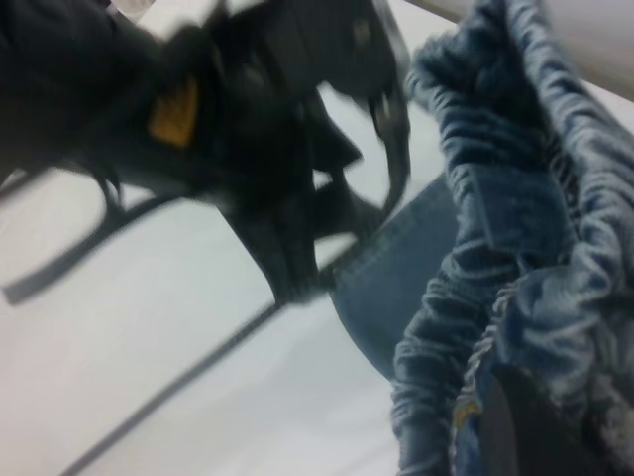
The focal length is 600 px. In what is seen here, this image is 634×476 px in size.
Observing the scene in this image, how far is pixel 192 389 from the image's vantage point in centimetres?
48.8

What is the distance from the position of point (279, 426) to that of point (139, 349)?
6.77 inches

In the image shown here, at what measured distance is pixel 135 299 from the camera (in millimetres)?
561

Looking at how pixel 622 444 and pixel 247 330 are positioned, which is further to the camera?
pixel 247 330

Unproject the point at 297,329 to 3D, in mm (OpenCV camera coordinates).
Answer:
(-11, 65, 452)

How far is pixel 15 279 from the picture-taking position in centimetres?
69.9

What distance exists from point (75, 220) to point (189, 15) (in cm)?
26.9

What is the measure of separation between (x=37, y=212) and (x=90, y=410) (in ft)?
0.963

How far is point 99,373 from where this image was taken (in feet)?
1.811

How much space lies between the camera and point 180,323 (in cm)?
51.9

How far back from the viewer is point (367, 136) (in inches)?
19.42

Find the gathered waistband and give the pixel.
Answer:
[495,218]

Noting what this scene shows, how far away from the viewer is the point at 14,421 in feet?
1.947

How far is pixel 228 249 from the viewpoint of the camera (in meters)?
0.524

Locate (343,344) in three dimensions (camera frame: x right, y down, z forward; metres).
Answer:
(0.022, 0.072, 0.425)

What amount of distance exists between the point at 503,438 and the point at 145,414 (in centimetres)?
46.2

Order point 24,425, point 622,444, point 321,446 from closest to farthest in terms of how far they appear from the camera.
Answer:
1. point 622,444
2. point 321,446
3. point 24,425

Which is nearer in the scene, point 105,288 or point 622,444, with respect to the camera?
point 622,444
